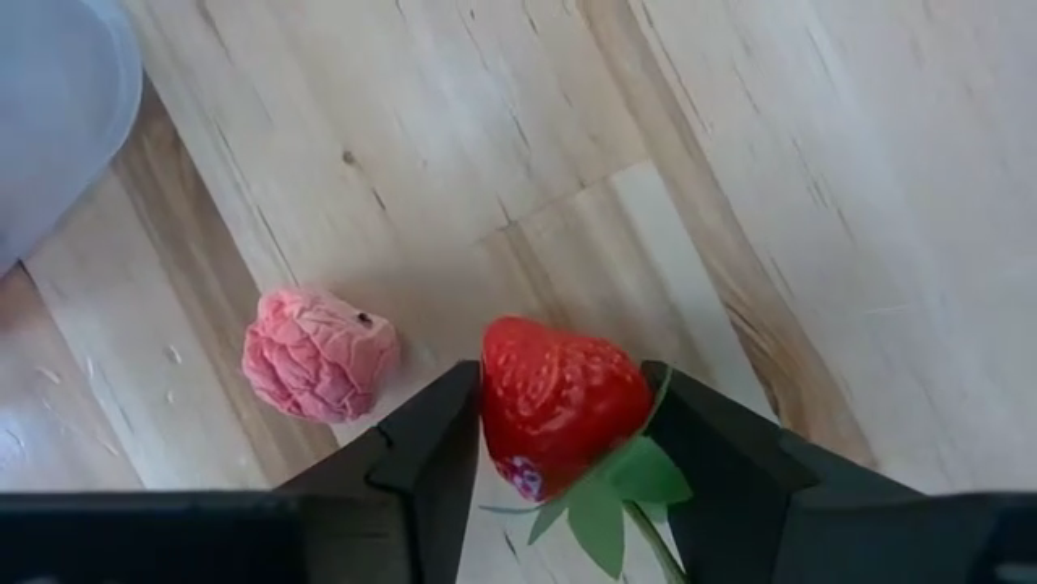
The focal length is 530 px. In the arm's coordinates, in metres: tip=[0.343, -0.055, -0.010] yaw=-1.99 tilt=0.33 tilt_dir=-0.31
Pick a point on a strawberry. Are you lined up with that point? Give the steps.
Strawberry: pixel (553, 404)
Spot straight below the gripper: (571, 388)
Error right in the picture ~ -0.004 m
Error up in the picture ~ 0.002 m
Picture right, in the arm's axes = (cos(yaw), sin(yaw)) = (cos(-1.99), sin(-1.99)) = (-0.407, -0.913)
Picture up, in the arm's axes = (-sin(yaw), cos(yaw)) = (0.913, -0.407)
Move = error right * picture right + error up * picture up = -0.004 * (-0.407, -0.913) + 0.002 * (0.913, -0.407) = (0.003, 0.003) m
Target = tip + move = (0.343, -0.055) + (0.003, 0.003) = (0.346, -0.052) m
Length of the move = sqrt(0.003**2 + 0.003**2) = 0.004 m
Lined up (within 0.02 m)? 0.004 < 0.02, so yes
